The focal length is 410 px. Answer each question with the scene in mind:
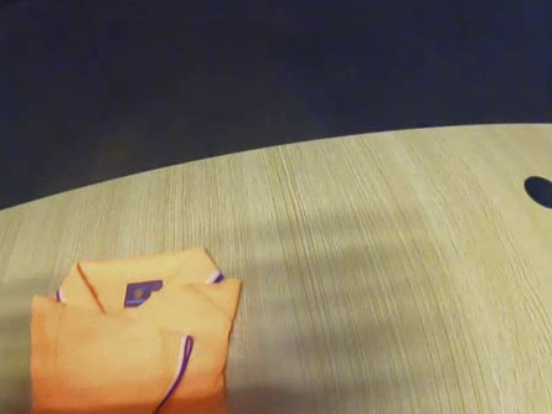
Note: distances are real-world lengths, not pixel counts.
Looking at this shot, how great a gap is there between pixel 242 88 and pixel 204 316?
0.277 m

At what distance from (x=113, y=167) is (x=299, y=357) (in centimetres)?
36.8

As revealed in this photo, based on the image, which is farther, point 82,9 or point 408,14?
point 408,14

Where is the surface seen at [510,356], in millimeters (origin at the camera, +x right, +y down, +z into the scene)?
(216, 131, 285)

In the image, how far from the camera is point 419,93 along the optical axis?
452mm

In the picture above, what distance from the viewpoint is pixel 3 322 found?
1.185 feet

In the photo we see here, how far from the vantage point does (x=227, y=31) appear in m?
0.356

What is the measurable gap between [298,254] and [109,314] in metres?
0.202

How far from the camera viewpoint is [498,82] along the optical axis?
0.428m

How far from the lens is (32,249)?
448 millimetres

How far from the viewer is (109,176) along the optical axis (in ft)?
1.693

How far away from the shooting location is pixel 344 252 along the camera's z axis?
15.35 inches

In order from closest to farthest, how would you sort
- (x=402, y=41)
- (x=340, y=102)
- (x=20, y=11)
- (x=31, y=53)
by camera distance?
(x=20, y=11) → (x=31, y=53) → (x=402, y=41) → (x=340, y=102)

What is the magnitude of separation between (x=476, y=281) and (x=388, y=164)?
199 millimetres

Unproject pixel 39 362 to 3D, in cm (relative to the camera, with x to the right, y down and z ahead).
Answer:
(-23.2, 17.0, 31.4)

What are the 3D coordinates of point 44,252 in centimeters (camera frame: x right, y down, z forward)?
(-29.3, 5.7, 44.2)

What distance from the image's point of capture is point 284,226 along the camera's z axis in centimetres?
42.4

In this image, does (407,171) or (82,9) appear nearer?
(82,9)

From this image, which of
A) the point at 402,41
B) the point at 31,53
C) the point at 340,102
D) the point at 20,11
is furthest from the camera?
the point at 340,102

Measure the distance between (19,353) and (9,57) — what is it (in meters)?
0.363

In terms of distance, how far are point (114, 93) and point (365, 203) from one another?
30.5 centimetres

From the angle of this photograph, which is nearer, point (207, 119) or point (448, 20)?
point (448, 20)

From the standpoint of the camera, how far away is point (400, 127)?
50.6 cm
